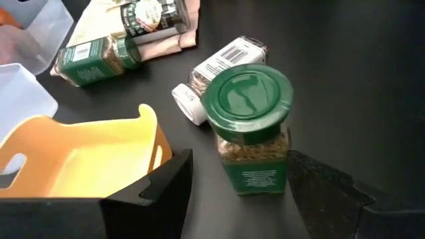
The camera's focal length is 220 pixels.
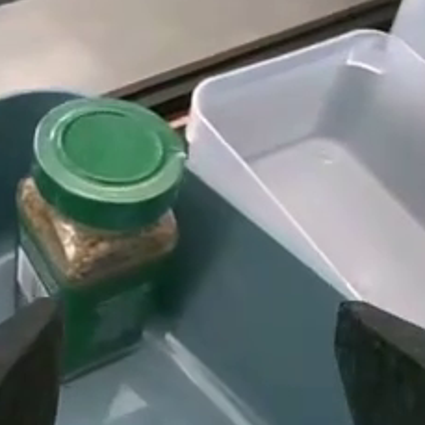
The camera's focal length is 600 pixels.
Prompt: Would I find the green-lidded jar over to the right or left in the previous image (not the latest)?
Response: left

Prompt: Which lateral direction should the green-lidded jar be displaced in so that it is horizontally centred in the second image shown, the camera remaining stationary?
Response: right

